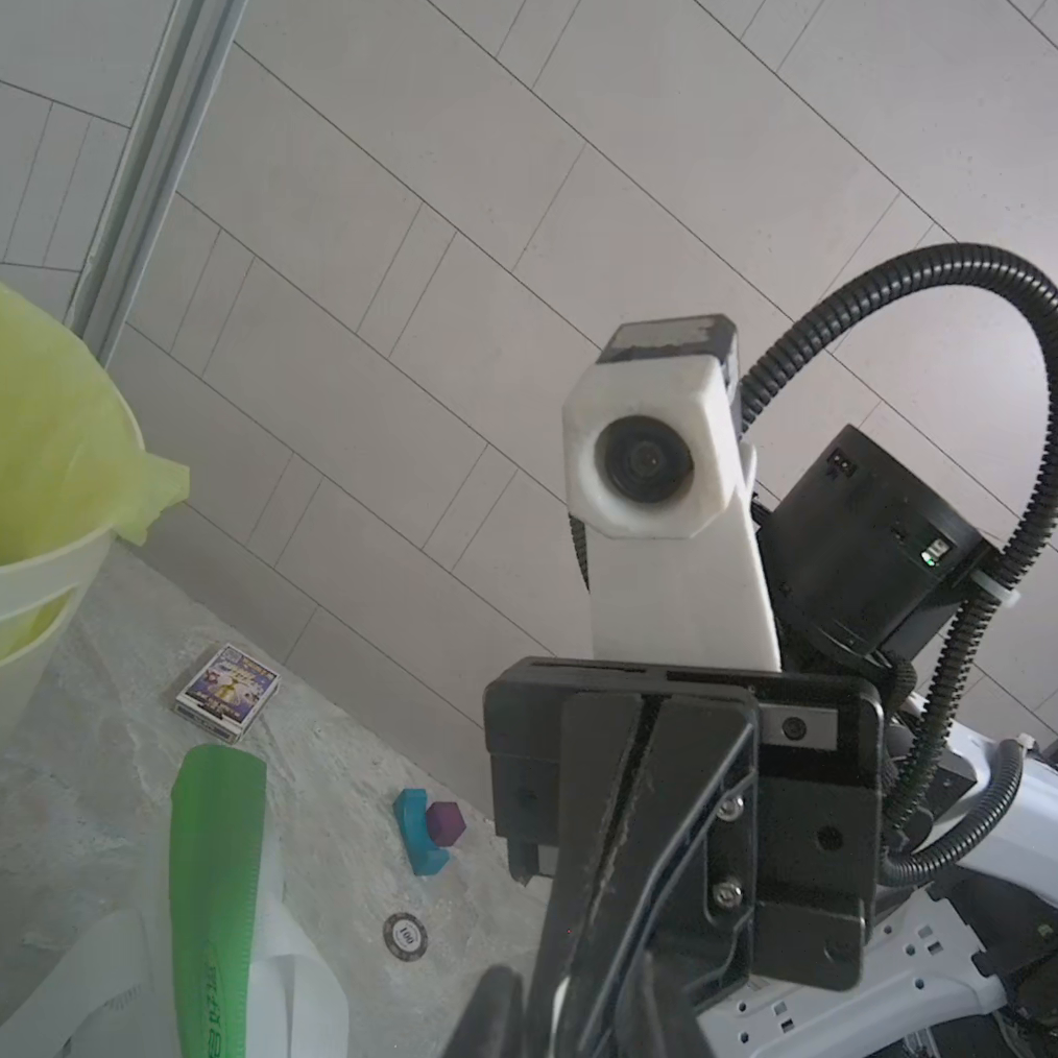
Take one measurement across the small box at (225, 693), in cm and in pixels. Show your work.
Physical size: about 8.0 cm
Opposite edges: (201, 726), (252, 657)
Size in pixels = sqrt((252 - 201)^2 + (726 - 657)^2) = 86 px
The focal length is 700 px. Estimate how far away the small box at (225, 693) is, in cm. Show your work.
Distance from the camera = focal length * physical size / size in pixels = 700 * 8.0 / 86 = 65.1 cm
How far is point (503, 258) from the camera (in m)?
0.63
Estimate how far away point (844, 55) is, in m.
0.54
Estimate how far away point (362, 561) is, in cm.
73.9
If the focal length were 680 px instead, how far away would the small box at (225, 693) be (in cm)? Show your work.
Distance from the camera = focal length * physical size / size in pixels = 680 * 8.0 / 86 = 63.3 cm
